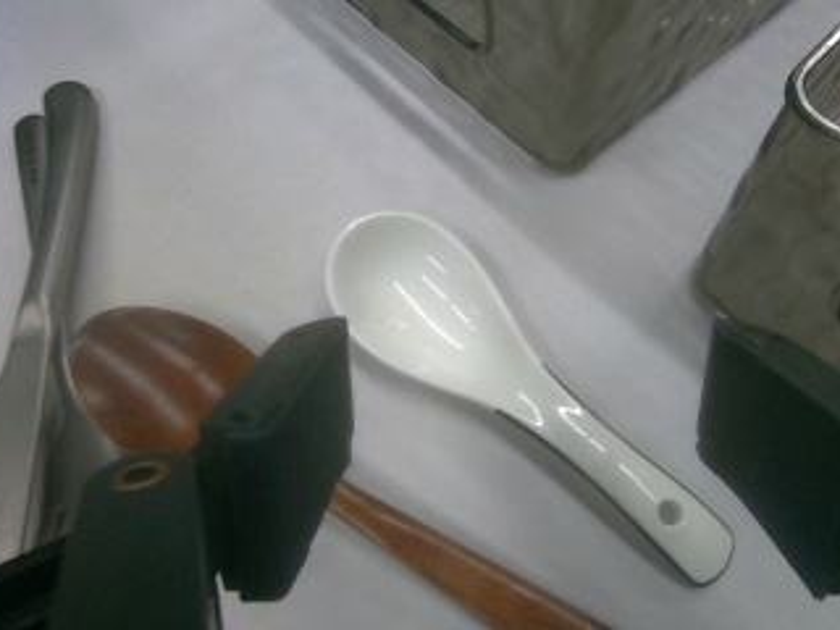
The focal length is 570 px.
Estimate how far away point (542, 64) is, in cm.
15.7
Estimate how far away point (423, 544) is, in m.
0.144
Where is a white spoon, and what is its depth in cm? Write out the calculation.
Location: (497, 355)
Edge pixels: (345, 229), (699, 584)
Span in the image = √((699 − 345)² + (584 − 229)²) = 501 px
Real span ≈ 13.4 cm
Distance from the camera = focal length × real span / span in the image = 570 × 13.4 / 501 = 15.2 cm
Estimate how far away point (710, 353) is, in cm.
9.6
